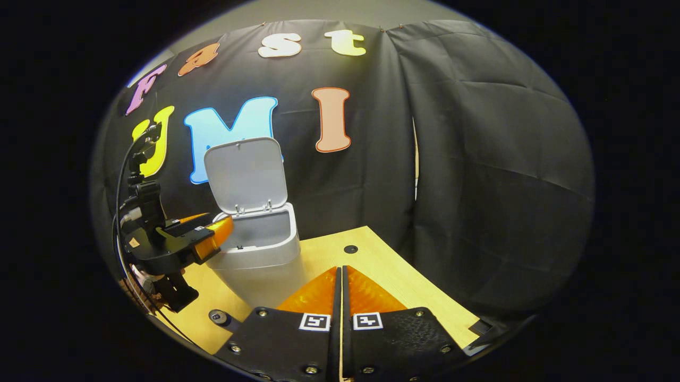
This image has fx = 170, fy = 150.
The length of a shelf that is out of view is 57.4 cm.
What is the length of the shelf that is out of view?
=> The shelf is 57.4 cm long.
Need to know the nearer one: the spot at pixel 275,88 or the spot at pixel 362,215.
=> spot at pixel 275,88
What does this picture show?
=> It is a fisheye view from a gripper facing a grey bin with its lid up on a light wooden table, with colourful letters on a black cloth behind it.
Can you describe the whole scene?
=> A light wooden table holds a grey bin, and a black robotic arm with orange fingertips reaches in from the left. Behind the table hangs a dark cloth with large coloured letters reading "Fast UMI". The camera's own gripper, with orange fingers and black-and-white square markers, is at the bottom.
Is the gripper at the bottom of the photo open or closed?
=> The gripper is closed.
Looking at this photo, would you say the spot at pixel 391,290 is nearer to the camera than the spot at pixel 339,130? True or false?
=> True
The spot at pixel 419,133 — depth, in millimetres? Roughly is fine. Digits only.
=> 589
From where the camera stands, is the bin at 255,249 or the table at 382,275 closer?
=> bin
